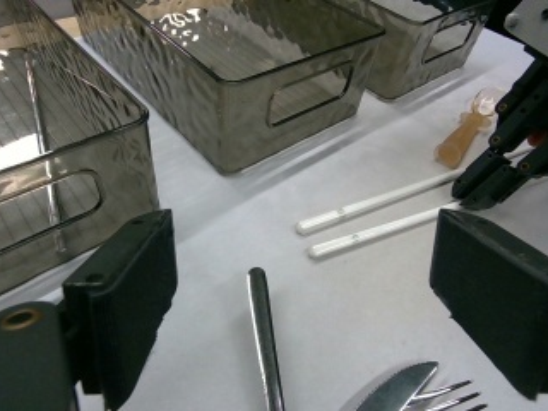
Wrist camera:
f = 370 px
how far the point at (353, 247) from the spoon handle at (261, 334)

9.1 cm

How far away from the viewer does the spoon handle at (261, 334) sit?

17.9 cm

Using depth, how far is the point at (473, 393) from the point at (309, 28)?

30.7 cm

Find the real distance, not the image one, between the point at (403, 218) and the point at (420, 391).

11.4 cm

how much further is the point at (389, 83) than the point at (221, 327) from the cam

15.1 cm

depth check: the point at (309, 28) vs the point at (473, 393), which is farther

The point at (309, 28)

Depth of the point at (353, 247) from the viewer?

24.0 cm

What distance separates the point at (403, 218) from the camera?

25.9 cm

